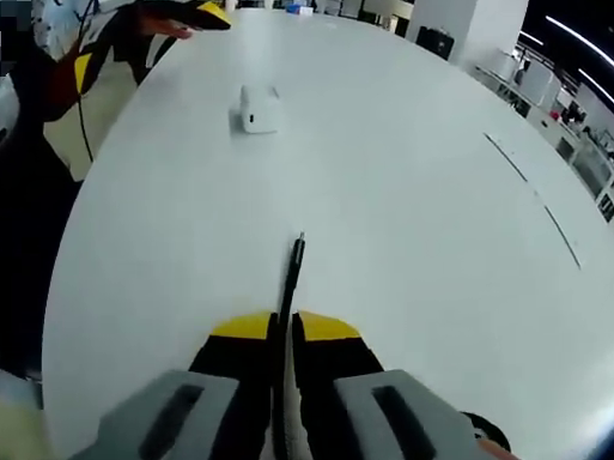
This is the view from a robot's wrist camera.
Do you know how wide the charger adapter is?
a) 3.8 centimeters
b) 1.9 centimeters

a)

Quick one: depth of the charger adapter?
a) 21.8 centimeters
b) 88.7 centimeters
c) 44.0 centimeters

a)

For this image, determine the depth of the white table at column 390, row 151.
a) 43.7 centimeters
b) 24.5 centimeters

b)

